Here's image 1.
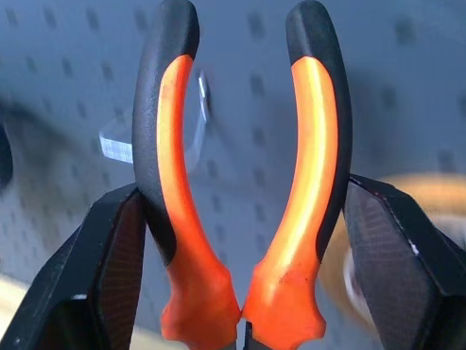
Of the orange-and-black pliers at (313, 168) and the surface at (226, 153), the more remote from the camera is the surface at (226, 153).
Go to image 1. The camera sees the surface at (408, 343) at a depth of 7.3 cm.
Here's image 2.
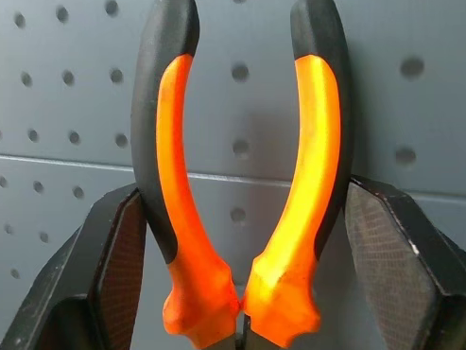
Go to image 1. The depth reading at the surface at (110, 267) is 6.9 cm.
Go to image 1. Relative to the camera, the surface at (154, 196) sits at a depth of 8.4 cm.
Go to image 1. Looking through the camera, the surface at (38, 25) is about 17.9 cm away.
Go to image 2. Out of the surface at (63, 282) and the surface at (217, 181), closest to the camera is the surface at (63, 282).
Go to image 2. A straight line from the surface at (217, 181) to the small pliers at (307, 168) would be 5.9 cm long.
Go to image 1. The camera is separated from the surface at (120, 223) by 7.6 cm.
